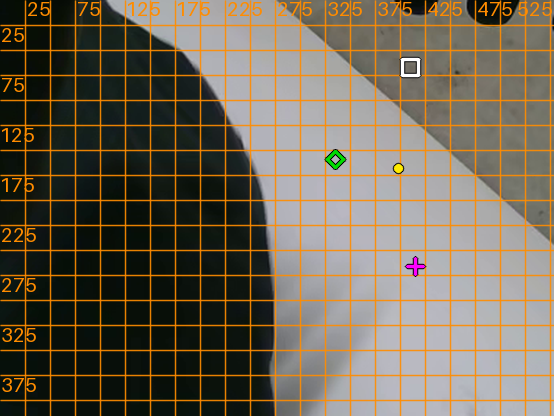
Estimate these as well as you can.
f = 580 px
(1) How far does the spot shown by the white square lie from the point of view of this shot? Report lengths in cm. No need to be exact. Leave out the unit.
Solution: 70
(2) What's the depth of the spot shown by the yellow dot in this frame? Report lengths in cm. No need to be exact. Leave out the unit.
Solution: 57
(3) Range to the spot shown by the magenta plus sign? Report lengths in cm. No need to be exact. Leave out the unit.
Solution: 44
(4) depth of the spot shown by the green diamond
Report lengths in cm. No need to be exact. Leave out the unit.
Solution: 50
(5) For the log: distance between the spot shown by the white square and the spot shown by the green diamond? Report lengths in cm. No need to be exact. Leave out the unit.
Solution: 26
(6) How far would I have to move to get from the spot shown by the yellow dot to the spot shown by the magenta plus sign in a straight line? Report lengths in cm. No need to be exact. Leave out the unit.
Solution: 15
